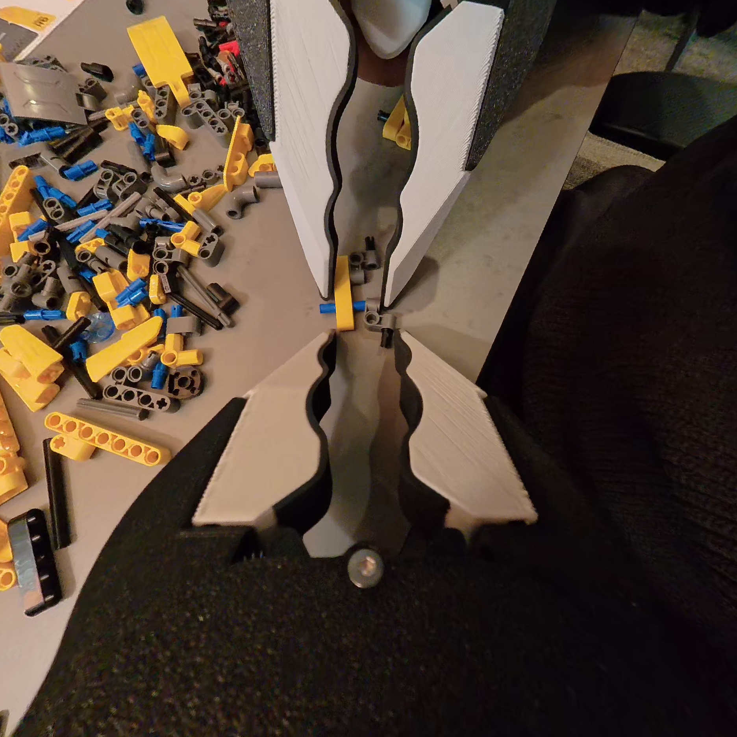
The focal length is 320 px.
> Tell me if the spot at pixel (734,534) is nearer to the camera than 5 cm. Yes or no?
No.
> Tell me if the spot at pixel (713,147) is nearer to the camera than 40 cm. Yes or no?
Yes.
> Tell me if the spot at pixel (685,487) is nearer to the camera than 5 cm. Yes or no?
No.
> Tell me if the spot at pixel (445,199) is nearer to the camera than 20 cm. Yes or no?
Yes.
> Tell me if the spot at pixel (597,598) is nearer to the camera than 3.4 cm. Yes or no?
No.
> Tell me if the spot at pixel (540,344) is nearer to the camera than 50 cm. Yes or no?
Yes.
